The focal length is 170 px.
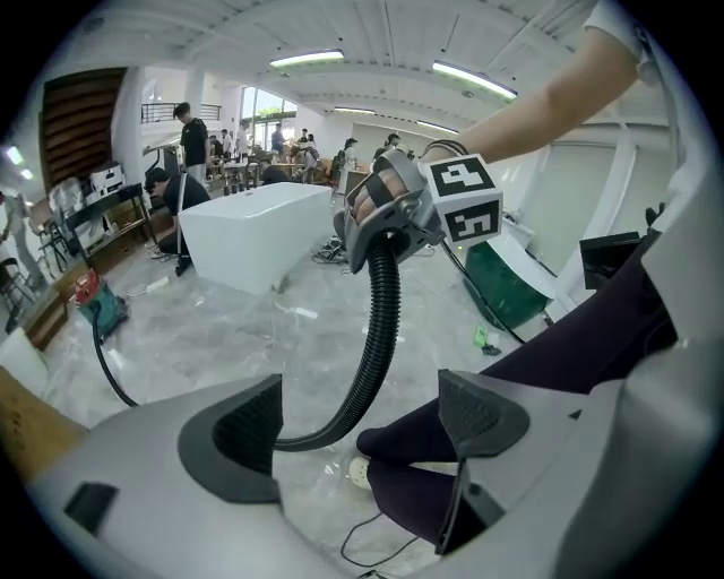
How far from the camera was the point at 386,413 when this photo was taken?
0.73 meters

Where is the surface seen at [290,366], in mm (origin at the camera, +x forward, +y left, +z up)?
(820, 374, -396)

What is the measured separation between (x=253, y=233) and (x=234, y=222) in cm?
13.0

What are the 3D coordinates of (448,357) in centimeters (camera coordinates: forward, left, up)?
(104.6, -58.9, -45.0)

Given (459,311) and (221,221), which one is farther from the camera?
(459,311)

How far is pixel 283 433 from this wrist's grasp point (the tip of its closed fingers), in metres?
0.81

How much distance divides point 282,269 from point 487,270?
1.83 m

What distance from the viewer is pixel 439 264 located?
2.10m

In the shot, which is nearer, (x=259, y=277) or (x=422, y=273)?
(x=259, y=277)

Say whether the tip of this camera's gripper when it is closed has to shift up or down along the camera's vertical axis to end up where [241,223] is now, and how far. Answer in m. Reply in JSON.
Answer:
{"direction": "up", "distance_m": 0.439}

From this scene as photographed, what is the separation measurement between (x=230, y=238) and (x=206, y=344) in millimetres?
655

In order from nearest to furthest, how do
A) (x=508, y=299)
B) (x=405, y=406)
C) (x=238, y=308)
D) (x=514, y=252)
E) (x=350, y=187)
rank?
1. (x=405, y=406)
2. (x=238, y=308)
3. (x=508, y=299)
4. (x=514, y=252)
5. (x=350, y=187)

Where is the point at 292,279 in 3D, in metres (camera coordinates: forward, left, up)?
(1.342, 0.565, 0.096)

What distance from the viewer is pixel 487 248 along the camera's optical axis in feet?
4.54

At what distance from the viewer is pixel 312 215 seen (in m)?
1.59

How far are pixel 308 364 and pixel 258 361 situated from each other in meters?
0.27

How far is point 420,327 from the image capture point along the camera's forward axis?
47.62 inches

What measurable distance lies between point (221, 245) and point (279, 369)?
0.88 metres

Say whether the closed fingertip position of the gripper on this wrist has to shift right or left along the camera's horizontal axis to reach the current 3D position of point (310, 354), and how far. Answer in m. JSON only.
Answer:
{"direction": "left", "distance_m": 0.291}

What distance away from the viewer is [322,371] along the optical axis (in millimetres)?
840

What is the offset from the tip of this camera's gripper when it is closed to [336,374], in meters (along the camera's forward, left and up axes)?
(0.729, 0.138, -0.383)

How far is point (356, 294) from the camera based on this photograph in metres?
1.35

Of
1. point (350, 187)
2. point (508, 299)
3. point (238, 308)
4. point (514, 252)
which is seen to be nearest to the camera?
point (238, 308)

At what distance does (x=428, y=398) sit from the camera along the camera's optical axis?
819 millimetres

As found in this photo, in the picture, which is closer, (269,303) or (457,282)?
(269,303)

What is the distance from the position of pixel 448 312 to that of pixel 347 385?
1056 mm

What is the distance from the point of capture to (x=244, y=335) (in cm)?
88.9
